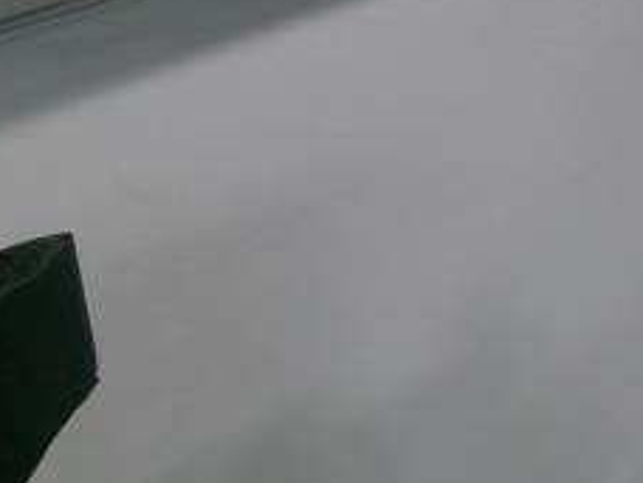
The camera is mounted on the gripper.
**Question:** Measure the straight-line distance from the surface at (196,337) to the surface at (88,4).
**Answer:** around 5.5 inches

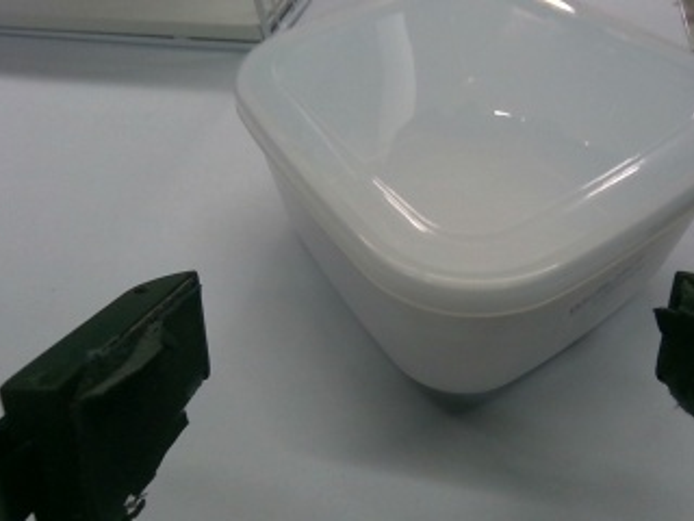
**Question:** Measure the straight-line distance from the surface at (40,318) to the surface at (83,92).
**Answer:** around 6.1 inches

